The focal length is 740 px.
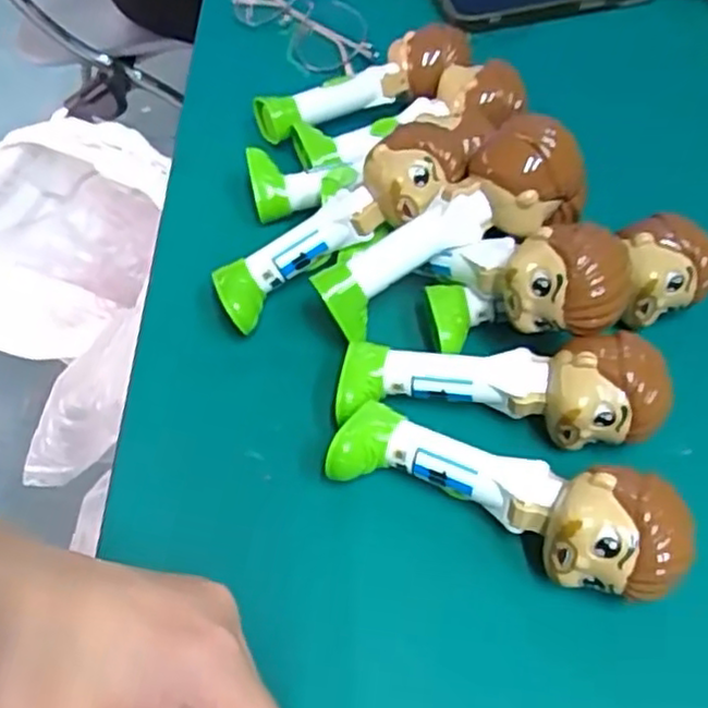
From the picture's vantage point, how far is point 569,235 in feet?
0.935

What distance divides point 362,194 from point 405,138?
0.098 ft

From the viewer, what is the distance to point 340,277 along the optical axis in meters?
0.312

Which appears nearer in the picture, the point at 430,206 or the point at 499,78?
the point at 430,206

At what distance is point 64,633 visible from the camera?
0.194 m

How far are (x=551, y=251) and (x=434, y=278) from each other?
6.3cm

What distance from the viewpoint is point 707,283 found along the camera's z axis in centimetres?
31.7

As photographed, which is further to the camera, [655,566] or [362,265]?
[362,265]

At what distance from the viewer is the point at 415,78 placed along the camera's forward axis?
1.405 feet

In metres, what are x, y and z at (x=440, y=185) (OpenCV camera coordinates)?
(0.037, -0.071, 0.320)

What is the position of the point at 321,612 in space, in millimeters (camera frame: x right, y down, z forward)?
(-13, 107, 304)

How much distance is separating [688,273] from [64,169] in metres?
0.749

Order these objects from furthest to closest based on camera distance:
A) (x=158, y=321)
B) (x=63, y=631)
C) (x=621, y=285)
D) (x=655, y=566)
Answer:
(x=158, y=321), (x=621, y=285), (x=655, y=566), (x=63, y=631)

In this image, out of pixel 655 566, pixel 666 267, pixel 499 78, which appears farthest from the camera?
pixel 499 78

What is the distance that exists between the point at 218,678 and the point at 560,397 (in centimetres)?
15.8

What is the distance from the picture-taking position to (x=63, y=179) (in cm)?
87.6

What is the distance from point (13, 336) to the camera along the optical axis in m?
0.839

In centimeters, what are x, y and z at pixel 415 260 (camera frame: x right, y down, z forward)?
(2.6, -4.0, 32.1)

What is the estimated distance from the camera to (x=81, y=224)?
974 mm

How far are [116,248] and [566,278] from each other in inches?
32.73

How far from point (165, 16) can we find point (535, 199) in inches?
37.20

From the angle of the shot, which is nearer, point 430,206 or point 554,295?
point 554,295

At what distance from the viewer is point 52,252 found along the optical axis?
98.9 centimetres
